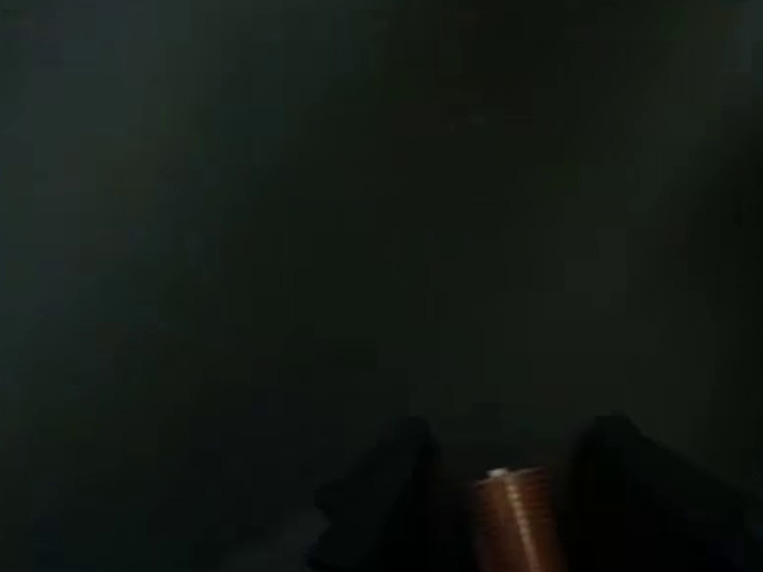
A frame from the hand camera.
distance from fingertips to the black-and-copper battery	2 cm.
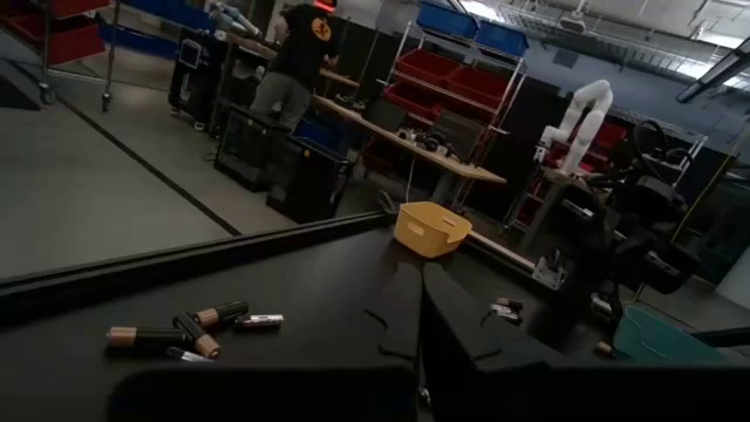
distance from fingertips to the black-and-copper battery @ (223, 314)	27 cm.
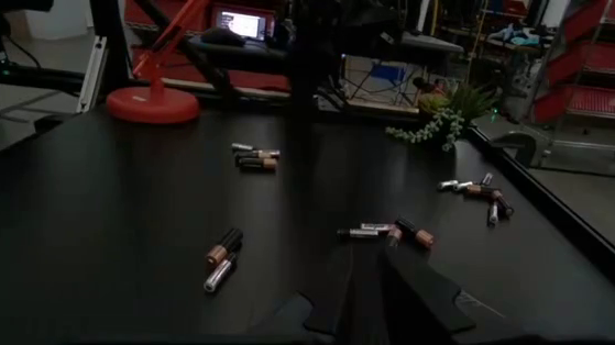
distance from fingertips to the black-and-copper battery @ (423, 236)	29 cm.
